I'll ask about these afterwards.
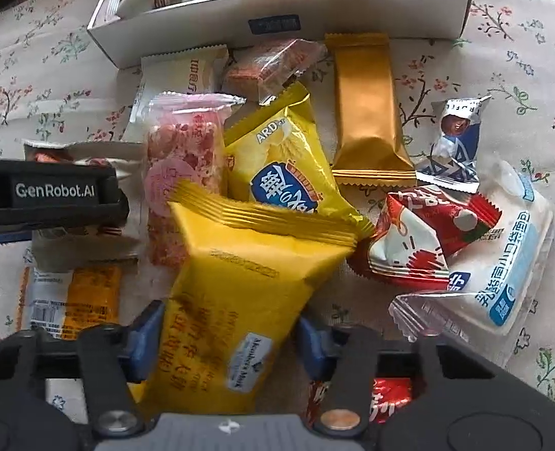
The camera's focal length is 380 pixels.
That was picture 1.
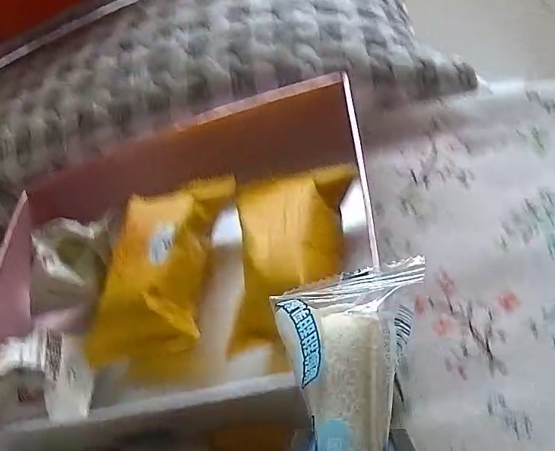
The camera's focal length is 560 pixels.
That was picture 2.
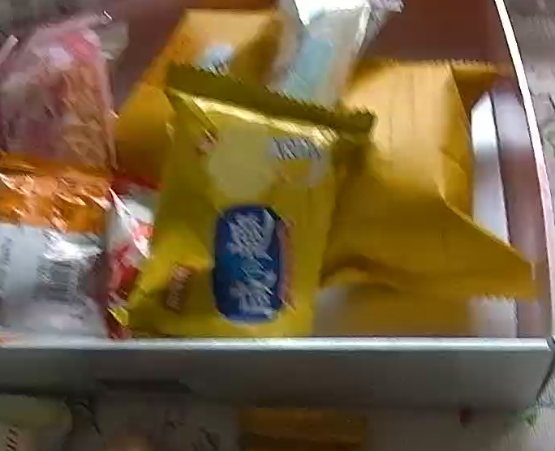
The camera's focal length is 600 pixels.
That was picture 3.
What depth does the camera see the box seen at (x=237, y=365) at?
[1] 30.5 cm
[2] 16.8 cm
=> 2
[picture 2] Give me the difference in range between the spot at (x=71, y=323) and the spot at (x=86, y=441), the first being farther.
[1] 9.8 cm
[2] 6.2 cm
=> 2
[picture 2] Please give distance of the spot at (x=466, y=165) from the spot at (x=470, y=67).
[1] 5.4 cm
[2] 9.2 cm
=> 2
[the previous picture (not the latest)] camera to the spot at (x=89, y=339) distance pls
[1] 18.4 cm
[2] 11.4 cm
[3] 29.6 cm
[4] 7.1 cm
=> 3
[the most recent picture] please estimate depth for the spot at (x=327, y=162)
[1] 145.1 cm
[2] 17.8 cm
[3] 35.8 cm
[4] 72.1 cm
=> 2
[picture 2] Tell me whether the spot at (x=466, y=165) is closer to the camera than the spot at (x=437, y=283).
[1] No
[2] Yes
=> 1
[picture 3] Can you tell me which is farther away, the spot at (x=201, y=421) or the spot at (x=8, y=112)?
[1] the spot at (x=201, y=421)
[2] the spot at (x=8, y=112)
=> 2
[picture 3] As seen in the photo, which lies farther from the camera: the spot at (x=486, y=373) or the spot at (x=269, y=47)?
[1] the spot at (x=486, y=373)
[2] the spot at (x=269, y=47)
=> 2
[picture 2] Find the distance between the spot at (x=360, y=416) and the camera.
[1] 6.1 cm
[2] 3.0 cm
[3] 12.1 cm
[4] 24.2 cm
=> 3
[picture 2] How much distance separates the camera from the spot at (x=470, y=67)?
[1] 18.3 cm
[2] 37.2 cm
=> 2
